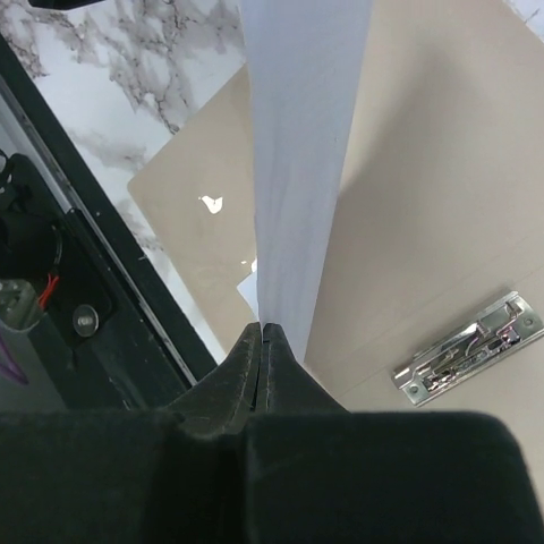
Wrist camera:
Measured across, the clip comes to thirty millimetres.
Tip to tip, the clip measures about one hundred two millimetres.
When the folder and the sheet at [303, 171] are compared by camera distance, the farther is the folder.
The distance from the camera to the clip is two hundred ninety-four millimetres.
